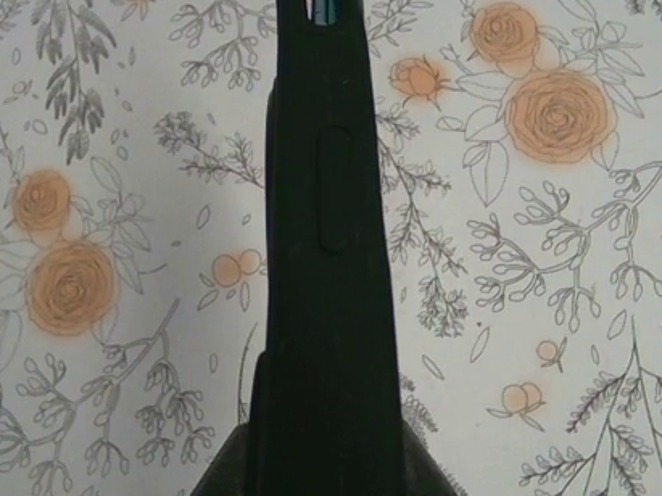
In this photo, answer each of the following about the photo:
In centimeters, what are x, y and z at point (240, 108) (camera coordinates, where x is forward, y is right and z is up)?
(28.6, -3.8, 5.8)

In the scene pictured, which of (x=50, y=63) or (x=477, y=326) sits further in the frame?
(x=50, y=63)

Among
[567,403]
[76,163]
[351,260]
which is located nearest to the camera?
[351,260]

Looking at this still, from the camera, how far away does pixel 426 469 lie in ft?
0.252

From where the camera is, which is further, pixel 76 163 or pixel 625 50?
pixel 76 163

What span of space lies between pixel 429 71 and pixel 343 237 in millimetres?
217

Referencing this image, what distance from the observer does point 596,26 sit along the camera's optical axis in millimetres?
274

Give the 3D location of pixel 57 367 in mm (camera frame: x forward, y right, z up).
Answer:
(272, -108, -47)

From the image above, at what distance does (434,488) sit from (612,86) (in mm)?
235

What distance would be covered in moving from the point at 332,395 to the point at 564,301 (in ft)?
0.662

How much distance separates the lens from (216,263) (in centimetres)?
27.3

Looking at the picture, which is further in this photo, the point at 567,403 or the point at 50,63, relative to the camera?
the point at 50,63

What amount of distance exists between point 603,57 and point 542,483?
0.160 meters

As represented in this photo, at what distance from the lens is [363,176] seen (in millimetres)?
81

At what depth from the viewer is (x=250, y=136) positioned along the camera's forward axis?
28.3cm

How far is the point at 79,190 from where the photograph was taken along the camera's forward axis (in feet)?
0.945

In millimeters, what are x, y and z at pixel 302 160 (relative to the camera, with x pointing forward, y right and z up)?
(82, -3, 10)

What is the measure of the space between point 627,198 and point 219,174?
156mm

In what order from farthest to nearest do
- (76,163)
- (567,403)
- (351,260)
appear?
1. (76,163)
2. (567,403)
3. (351,260)

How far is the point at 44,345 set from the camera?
0.275 meters

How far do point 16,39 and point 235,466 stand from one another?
11.56 inches

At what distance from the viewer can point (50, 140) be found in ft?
0.969

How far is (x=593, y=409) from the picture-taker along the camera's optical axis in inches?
9.58
